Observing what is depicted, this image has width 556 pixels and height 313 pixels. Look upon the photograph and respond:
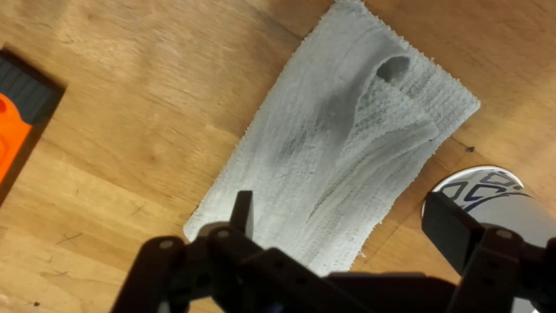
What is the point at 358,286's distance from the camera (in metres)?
0.091

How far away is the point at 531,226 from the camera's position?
0.608ft

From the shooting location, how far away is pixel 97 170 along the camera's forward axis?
22.6cm

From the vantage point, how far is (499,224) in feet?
0.635

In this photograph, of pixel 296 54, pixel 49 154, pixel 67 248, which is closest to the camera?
pixel 296 54

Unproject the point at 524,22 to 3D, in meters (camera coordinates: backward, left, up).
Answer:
(-0.190, -0.146, 0.081)

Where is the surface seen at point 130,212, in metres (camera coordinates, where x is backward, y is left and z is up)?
(-0.242, 0.113, -0.041)

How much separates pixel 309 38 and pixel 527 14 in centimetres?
13.1

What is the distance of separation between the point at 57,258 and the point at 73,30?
18.3 centimetres

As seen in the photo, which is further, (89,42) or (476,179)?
(476,179)

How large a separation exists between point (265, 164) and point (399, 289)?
0.413 feet

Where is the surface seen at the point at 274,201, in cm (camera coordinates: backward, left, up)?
(-21.5, 0.3, -2.9)

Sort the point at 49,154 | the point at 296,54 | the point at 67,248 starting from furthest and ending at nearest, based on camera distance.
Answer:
the point at 67,248 > the point at 49,154 > the point at 296,54

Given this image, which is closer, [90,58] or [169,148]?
[90,58]

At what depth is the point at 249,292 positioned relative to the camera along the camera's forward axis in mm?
95

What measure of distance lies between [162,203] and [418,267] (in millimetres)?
218

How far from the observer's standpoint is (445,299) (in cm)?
8.6

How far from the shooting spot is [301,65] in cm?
17.8

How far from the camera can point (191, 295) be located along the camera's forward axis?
0.113 meters

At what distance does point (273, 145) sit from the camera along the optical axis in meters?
0.199

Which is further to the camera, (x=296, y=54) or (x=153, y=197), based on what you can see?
(x=153, y=197)

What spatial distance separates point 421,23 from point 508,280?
0.155 m
